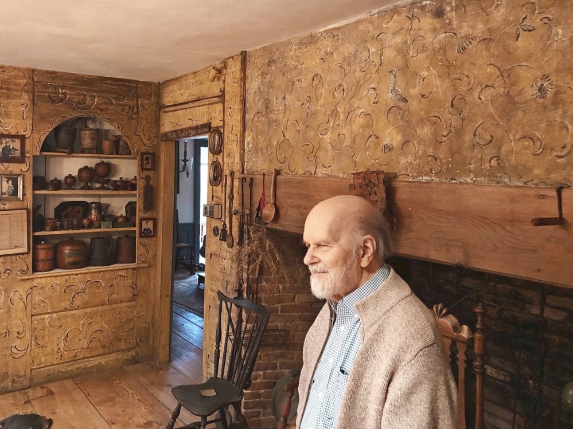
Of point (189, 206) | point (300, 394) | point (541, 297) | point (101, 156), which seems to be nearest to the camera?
point (300, 394)

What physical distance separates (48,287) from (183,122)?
1.67 metres

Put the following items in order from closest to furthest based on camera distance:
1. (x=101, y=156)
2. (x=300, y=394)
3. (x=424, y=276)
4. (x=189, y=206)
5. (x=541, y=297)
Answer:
1. (x=300, y=394)
2. (x=541, y=297)
3. (x=424, y=276)
4. (x=101, y=156)
5. (x=189, y=206)

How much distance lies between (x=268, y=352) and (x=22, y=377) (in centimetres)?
204

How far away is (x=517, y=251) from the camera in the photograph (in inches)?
61.8

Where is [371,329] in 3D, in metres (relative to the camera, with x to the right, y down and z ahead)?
(0.22, 0.30, 1.30)

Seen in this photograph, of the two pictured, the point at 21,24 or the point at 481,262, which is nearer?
the point at 481,262

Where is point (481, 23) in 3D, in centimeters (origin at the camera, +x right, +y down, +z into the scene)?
(68, -67, 172)

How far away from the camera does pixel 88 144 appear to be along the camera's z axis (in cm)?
409

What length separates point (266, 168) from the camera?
9.52 ft

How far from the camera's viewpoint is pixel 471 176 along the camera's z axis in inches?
68.7

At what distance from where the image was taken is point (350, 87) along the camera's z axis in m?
2.27

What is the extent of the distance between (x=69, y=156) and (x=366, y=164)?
2.83 meters

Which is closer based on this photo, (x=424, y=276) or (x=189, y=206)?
(x=424, y=276)

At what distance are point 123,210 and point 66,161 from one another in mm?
631

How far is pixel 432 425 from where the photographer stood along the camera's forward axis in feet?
3.88

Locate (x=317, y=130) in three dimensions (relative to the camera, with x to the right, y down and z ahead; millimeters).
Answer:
(155, -423, 2475)

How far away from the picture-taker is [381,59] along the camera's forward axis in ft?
6.93

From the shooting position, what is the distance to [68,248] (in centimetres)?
395

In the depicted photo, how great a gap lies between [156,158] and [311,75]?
2165mm

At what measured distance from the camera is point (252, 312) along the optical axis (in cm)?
310

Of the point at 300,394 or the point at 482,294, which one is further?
the point at 482,294

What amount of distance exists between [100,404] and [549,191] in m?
3.29
